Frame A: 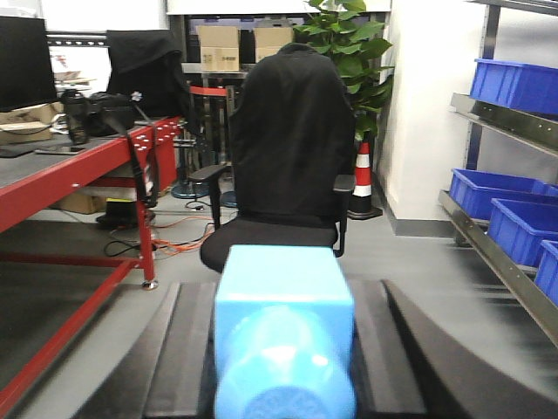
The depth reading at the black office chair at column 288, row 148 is 1.89 metres.
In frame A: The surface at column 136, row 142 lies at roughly 1.90 metres from the camera.
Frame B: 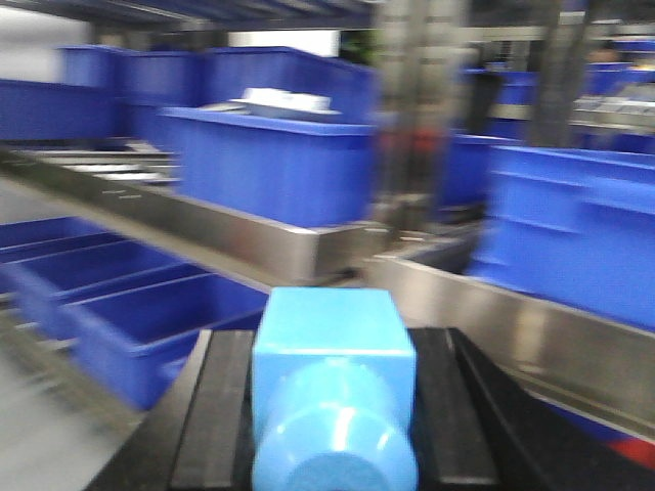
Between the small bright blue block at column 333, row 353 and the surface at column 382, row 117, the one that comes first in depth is the small bright blue block at column 333, row 353.
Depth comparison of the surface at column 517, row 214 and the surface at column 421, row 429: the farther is the surface at column 517, row 214.
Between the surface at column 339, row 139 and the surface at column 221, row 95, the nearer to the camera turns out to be the surface at column 339, row 139.
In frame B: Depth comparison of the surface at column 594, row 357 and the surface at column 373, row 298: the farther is the surface at column 594, row 357.
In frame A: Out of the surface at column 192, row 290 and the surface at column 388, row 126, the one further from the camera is the surface at column 388, row 126.
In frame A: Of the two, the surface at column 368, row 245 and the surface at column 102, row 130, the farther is the surface at column 368, row 245.
